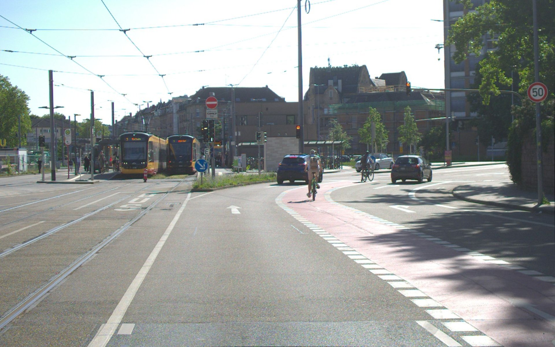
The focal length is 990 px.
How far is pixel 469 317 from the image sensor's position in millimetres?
9465

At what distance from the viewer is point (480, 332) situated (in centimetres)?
879

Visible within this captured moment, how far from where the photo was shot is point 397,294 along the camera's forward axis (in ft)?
36.3

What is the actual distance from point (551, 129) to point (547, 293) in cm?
2590

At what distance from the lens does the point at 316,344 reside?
27.2 feet

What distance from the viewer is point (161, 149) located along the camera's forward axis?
74928 mm

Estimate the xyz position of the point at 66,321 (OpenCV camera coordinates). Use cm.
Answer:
(-199, 143, 942)

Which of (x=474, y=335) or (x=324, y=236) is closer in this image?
(x=474, y=335)

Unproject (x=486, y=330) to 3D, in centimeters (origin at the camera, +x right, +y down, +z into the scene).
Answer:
(189, 143, 890)

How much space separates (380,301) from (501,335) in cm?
217

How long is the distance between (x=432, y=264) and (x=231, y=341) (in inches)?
260

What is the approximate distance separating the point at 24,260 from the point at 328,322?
741 centimetres

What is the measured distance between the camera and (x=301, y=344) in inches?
323

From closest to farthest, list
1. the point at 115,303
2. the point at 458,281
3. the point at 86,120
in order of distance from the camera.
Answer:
the point at 115,303
the point at 458,281
the point at 86,120

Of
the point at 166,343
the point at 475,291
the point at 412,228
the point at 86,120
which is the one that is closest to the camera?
the point at 166,343

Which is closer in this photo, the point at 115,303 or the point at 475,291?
the point at 115,303

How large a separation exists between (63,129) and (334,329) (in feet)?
190

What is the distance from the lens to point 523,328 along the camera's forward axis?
8.95m

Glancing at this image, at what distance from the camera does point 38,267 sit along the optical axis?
14.2 m

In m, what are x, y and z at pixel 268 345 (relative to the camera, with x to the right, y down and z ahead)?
(-0.06, 1.45, 8.26)

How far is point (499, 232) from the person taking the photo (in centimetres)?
2031

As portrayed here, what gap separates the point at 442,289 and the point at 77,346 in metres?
4.77

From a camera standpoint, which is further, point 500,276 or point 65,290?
point 500,276
